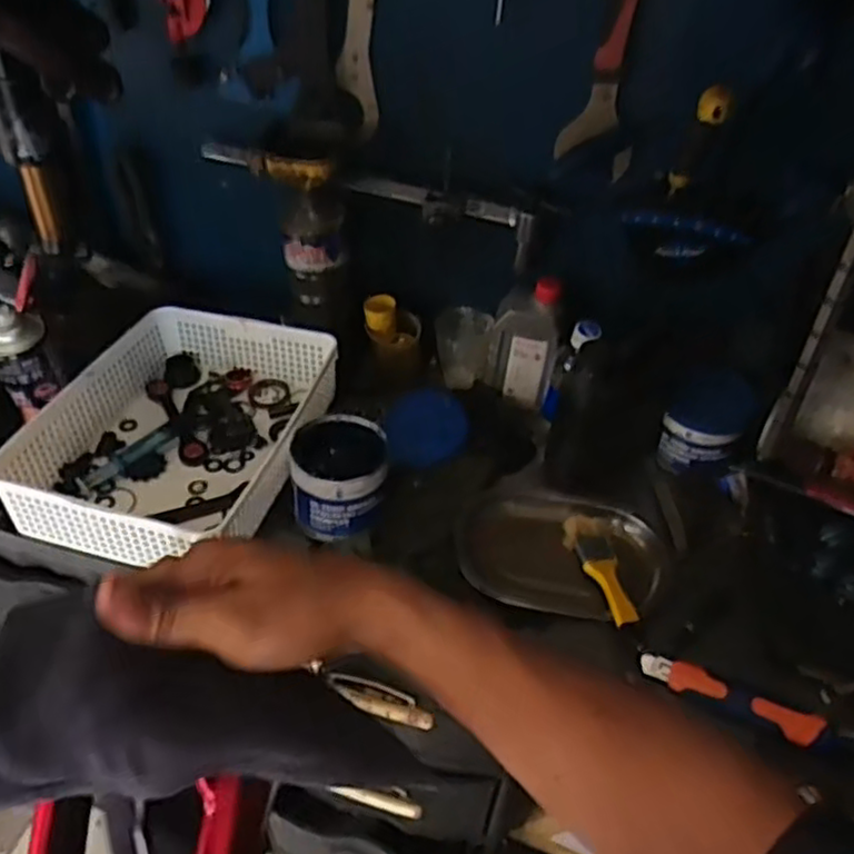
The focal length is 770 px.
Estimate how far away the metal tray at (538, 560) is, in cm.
79.4
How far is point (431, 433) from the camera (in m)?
0.916
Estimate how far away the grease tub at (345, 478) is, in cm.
80.3
